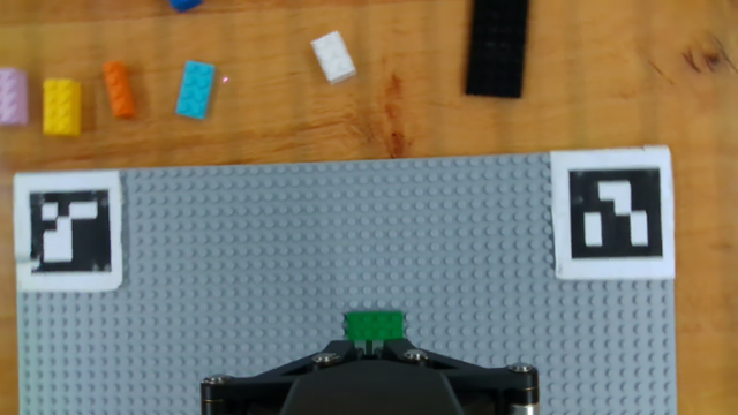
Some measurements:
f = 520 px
The estimated width of the blue brick at pixel x=196, y=88 is 1.6 centimeters.
From the look of it, the grey baseplate at pixel x=270, y=247 is 29.9 centimeters from the camera.
The estimated length of the blue brick at pixel x=196, y=88 is 3.2 centimeters.
